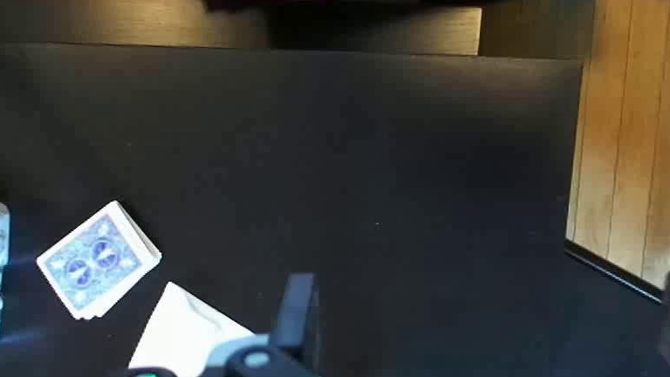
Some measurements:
Looking at this photo, is the napkin located at <189, 335> farther from the camera than the spot at pixel <529, 32>? Return a boolean. false
distance camera the spot at pixel <175, 191>
Give it in millimetres. 550 millimeters from the camera.
Can you tell me whether the spot at pixel <597, 190> or the spot at pixel <124, 85> is closer to the camera? That would be the spot at pixel <124, 85>.
